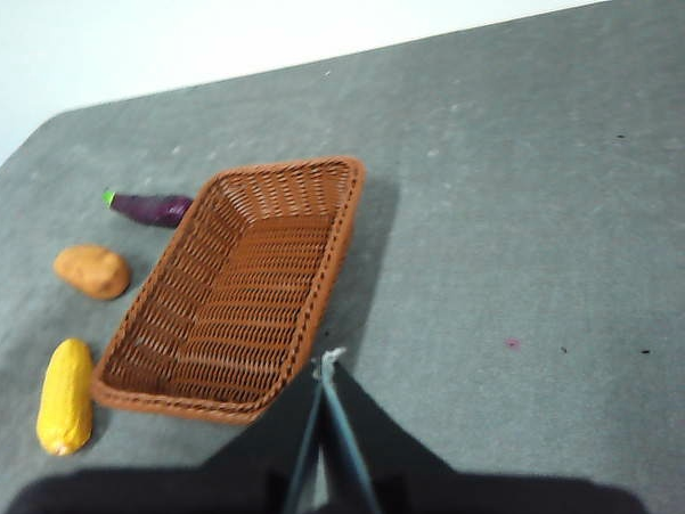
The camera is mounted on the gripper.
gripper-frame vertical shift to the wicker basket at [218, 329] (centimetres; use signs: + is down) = 15.9
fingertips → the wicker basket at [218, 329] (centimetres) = 37.9
